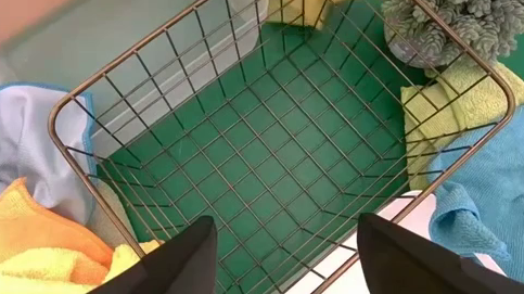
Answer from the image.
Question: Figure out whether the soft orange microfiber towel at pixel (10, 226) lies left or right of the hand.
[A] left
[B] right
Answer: [A] left

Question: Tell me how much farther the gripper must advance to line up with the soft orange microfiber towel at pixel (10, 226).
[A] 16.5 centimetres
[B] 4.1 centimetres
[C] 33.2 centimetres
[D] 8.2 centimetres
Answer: [A] 16.5 centimetres

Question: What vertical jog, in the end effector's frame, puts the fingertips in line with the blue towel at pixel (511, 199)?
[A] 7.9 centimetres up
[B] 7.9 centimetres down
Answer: [B] 7.9 centimetres down

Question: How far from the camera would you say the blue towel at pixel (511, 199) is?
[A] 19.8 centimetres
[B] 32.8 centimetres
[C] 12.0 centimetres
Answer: [B] 32.8 centimetres

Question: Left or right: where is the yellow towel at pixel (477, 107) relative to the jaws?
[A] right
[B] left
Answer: [A] right

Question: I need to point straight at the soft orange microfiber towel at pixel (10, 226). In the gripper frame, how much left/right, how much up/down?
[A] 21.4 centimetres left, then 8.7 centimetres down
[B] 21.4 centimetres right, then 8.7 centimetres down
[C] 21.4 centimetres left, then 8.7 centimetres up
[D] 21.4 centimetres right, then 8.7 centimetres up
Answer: [A] 21.4 centimetres left, then 8.7 centimetres down

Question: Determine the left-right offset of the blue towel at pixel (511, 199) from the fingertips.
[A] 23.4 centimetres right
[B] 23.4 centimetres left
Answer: [A] 23.4 centimetres right

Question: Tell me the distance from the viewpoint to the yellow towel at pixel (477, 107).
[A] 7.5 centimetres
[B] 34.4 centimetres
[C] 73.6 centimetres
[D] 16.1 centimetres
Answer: [B] 34.4 centimetres

